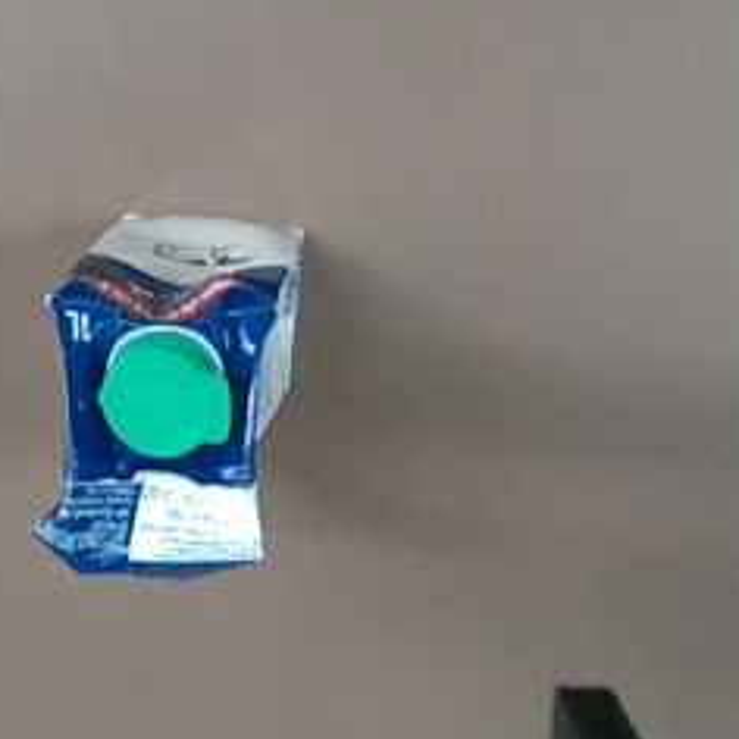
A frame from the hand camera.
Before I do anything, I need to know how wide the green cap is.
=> 0.034 metres
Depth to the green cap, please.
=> 0.303 metres
